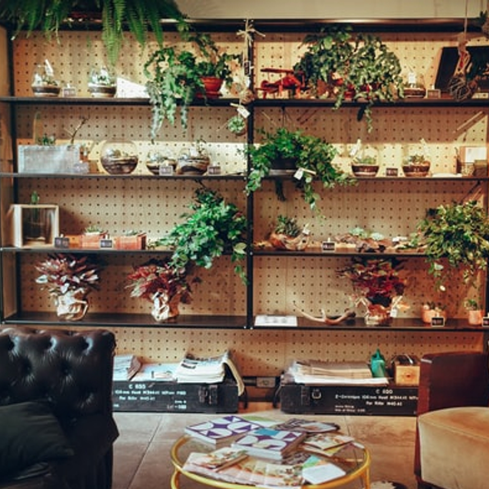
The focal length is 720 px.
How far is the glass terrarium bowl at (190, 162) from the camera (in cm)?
451.6
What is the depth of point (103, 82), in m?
4.559
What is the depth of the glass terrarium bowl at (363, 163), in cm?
453.5
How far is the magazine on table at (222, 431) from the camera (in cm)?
275.8
